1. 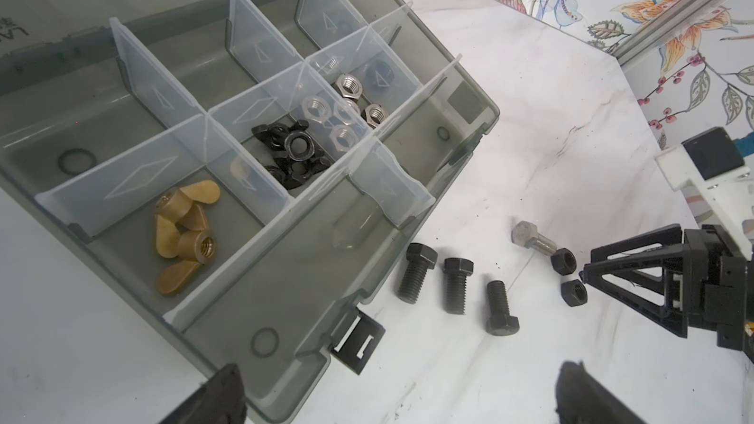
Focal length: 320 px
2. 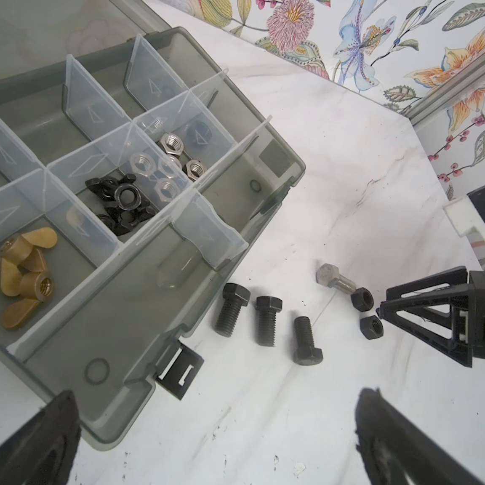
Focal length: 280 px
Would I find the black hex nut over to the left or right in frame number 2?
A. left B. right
B
